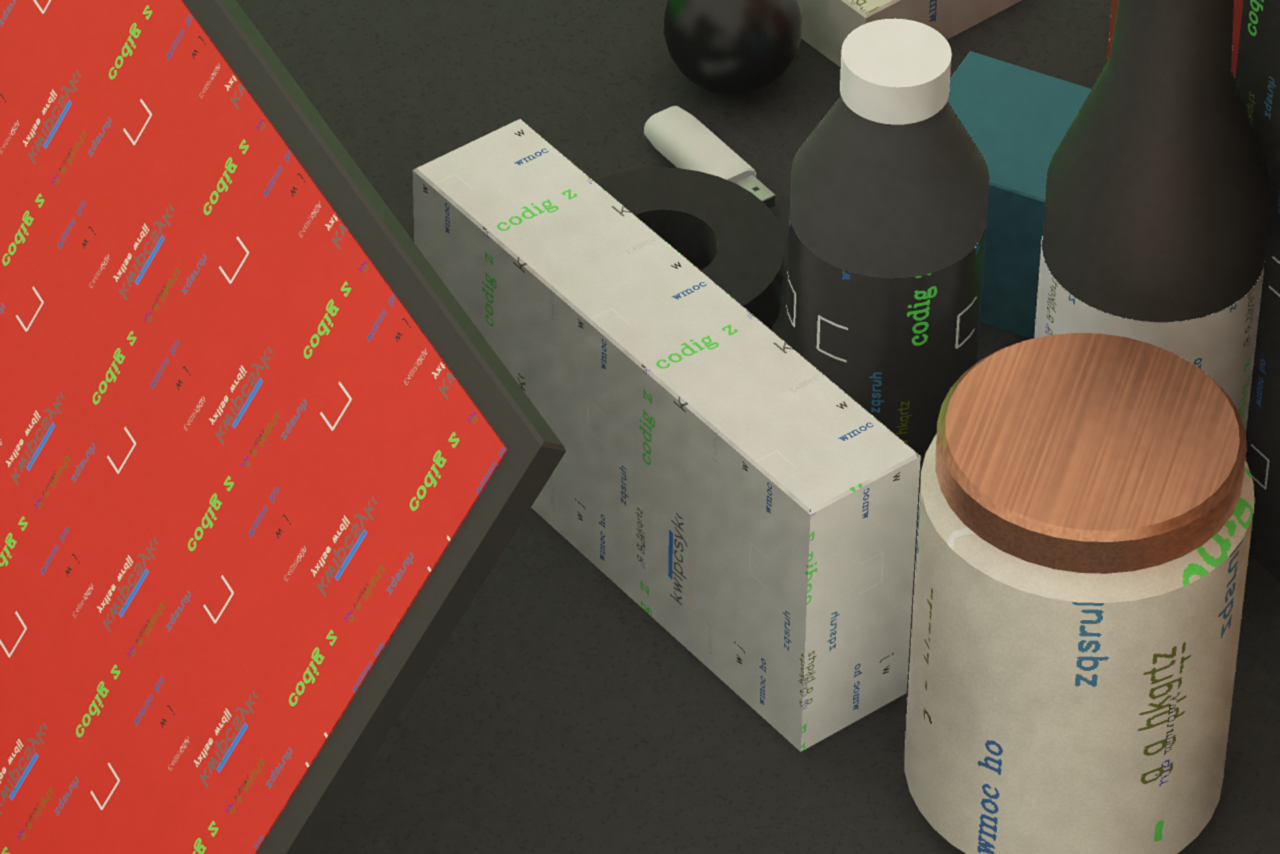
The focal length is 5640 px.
Measured point to point, the box located at x=685, y=437 and the plug located at x=701, y=150 are 0.7 ft apart.
Between the jar located at x=1077, y=600 and the plug located at x=701, y=150, the one closer to the camera is the jar.
The distance from the camera to the box located at x=685, y=437 is 5.0 ft.
Relative to the camera, the spot at pixel x=1137, y=465 sits at a depth of 4.7 ft.
Looking through the camera, the bottle located at x=889, y=233 is about 5.1 ft away.
Between the spot at pixel x=915, y=484 and the spot at pixel x=432, y=54, the one lying at greater depth is the spot at pixel x=432, y=54.
